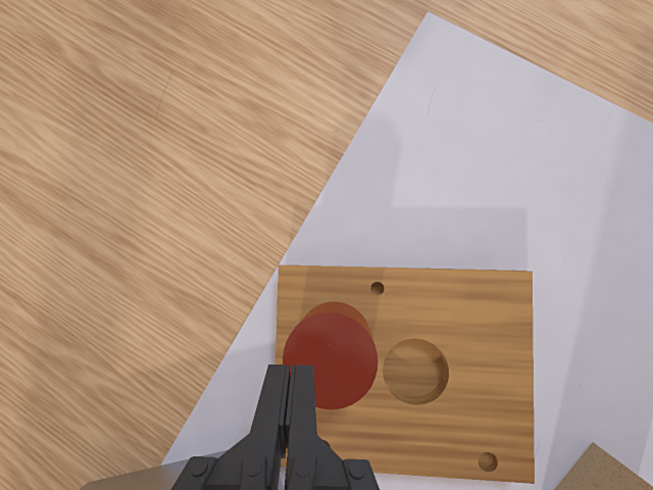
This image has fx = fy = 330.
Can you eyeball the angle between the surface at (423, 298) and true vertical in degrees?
90
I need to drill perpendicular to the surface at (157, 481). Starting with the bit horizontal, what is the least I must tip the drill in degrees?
0
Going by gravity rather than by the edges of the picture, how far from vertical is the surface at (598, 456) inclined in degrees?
0
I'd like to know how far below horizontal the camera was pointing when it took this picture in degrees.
85
